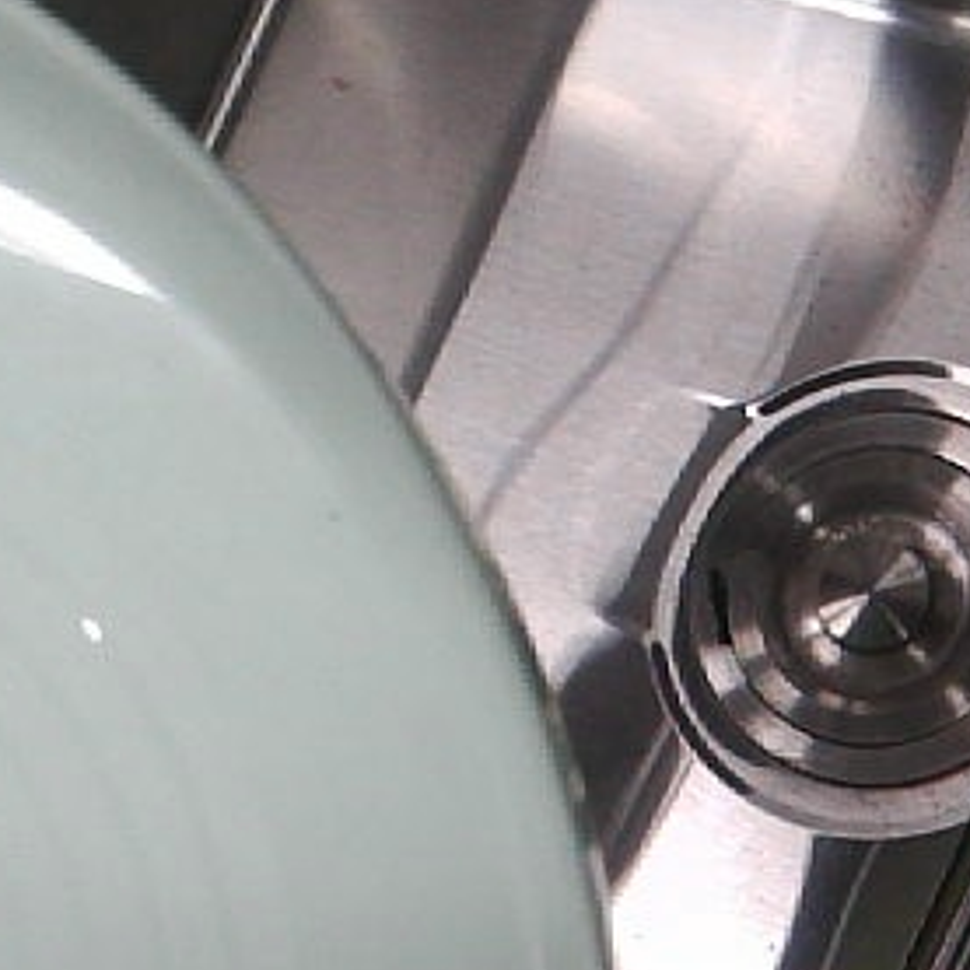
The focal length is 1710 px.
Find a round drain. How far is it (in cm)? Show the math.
Location: (884, 527)
Edge pixels: (766, 803), (959, 368)
Size in pixels = sqrt((959 - 766)**2 + (803 - 368)**2) = 476 px
Physical size ~ 13.6 cm
Distance from the camera = focal length * physical size / size in pixels = 1710 * 13.6 / 476 = 48.9 cm
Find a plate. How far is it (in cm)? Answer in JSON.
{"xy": [43, 852], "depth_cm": 14.0}
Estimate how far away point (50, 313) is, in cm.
13.5
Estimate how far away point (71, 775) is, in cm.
13.9
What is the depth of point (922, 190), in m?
0.50
